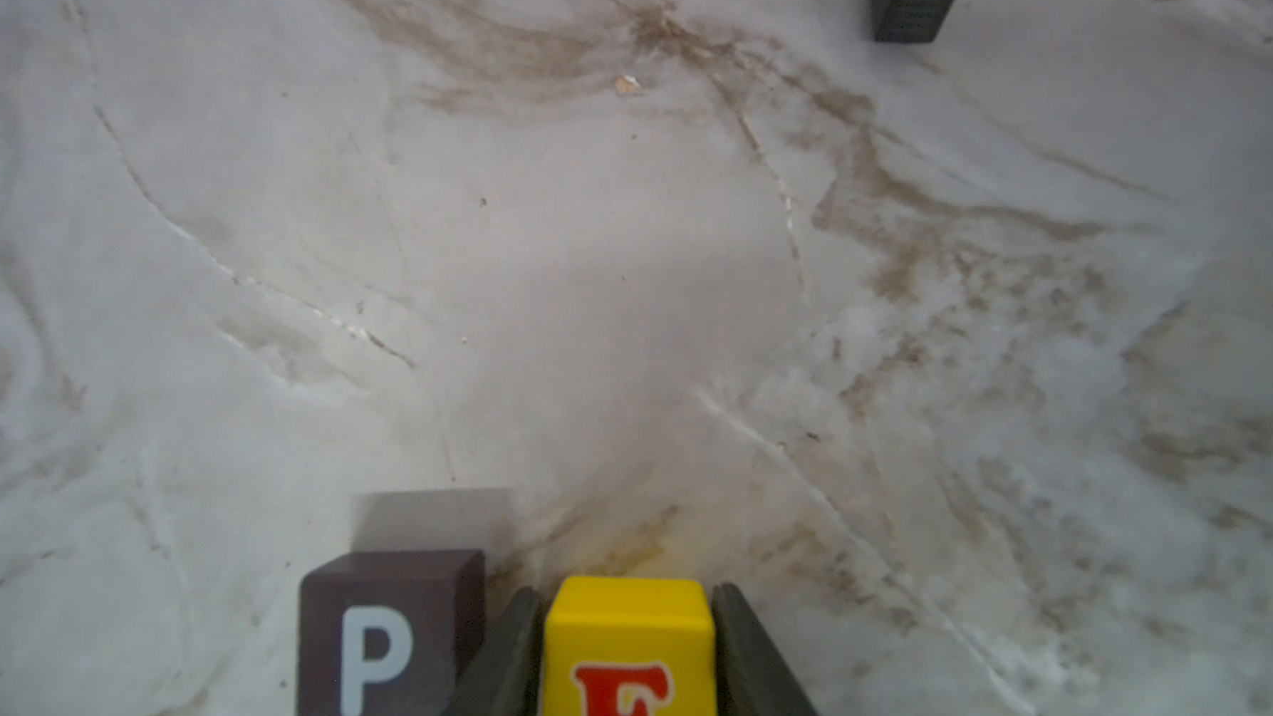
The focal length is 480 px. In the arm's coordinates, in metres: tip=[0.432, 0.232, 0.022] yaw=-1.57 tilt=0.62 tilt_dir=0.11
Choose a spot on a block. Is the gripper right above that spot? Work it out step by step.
Block: at (626, 632)
Where the gripper would land: (631, 613)
Offset right in the image ≈ 0.000 m
Offset up in the image ≈ 0.002 m
Image right, in the arm's axes = (cos(yaw), sin(yaw)) = (cos(-1.57), sin(-1.57)) = (0.001, -1.000)
Image up, in the arm's axes = (-sin(yaw), cos(yaw)) = (1.000, 0.001)
Move = offset right × image right + offset up × image up = 0.000 × (0.001, -1.000) + 0.002 × (1.000, 0.001) = (0.002, 0.000) m
New position = tip + move = (0.432, 0.232) + (0.002, 0.000) = (0.434, 0.232) m
Length of the move = √(0.002² + 0.000²) = 0.002 m
Lined up (within 0.02 m)? 0.002 < 0.02, so yes
